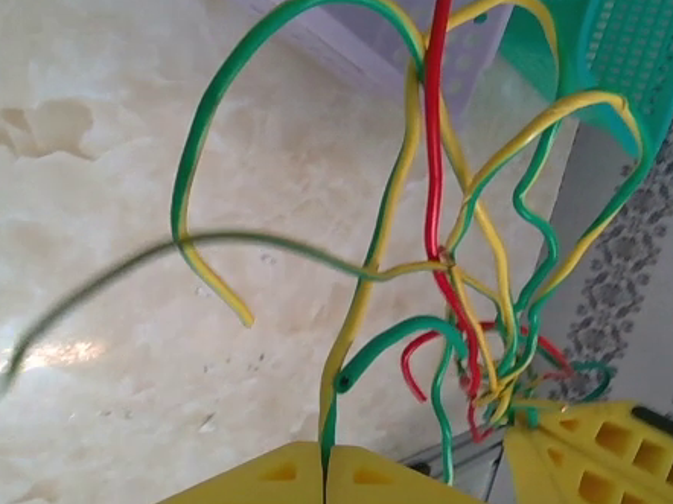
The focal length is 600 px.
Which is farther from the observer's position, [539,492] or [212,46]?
[212,46]

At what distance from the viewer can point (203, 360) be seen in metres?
0.37

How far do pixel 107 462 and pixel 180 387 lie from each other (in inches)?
2.28

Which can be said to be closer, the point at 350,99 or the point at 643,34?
the point at 350,99

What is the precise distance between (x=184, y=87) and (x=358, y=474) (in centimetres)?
26.4

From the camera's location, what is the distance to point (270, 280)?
0.39m

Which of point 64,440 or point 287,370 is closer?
point 64,440

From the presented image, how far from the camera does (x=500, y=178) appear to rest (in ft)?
1.92

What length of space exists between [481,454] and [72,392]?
0.60m

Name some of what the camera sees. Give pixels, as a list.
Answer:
- single green-yellow strand [354,328]

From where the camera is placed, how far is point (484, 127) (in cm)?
53.6

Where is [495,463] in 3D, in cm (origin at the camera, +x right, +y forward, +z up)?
(21.7, 81.8, -28.9)

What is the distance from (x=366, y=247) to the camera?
460 millimetres

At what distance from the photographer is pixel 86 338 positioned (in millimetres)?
305

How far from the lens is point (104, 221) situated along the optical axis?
29.3cm

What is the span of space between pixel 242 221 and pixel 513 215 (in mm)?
365

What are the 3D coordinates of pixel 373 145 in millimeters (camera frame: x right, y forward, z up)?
(26, 430, 76)

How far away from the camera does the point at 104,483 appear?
34.0 cm
